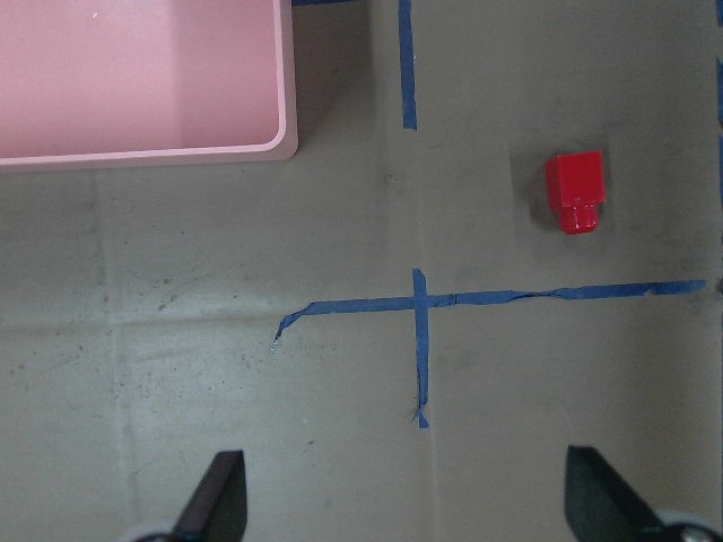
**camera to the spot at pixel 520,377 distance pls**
415 mm

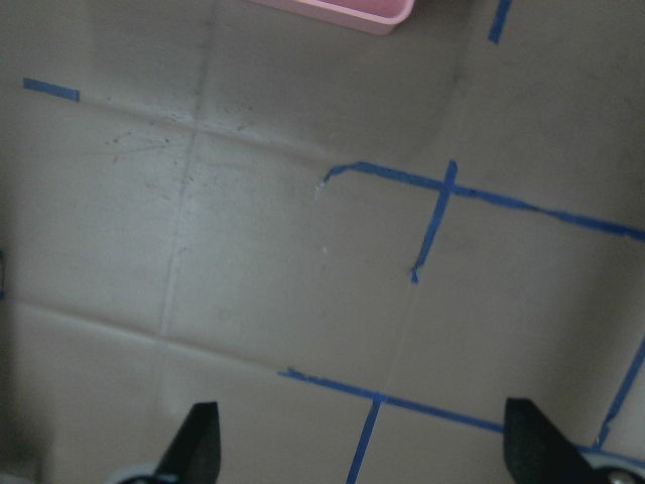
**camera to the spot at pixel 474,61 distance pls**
419 mm

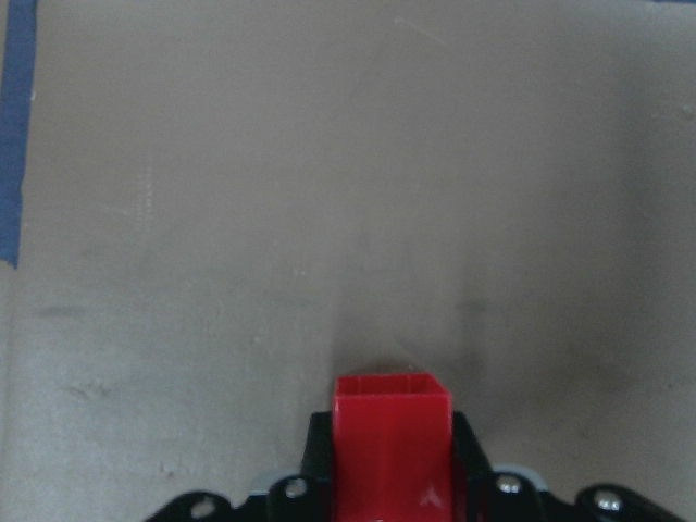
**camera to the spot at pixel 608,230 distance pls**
172 mm

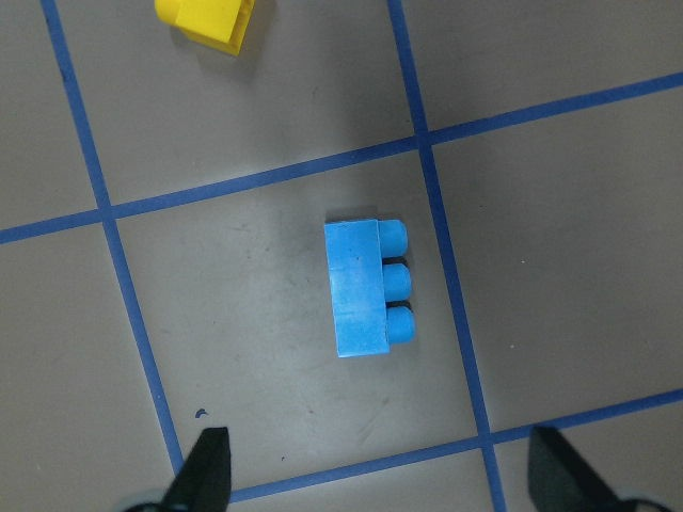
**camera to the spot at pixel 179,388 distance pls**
382 mm

